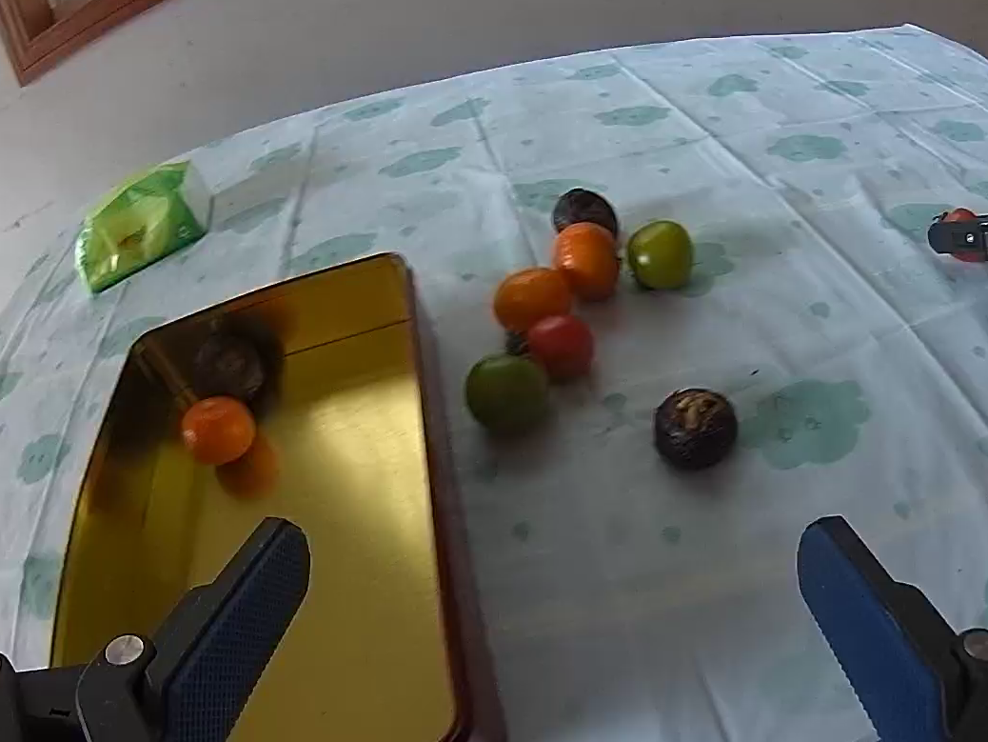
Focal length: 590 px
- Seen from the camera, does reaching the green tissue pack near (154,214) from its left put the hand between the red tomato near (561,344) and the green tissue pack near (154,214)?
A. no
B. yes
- A
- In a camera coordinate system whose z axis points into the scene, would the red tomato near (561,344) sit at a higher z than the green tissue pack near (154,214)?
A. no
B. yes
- A
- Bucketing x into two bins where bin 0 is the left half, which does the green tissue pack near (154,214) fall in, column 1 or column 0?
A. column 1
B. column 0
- B
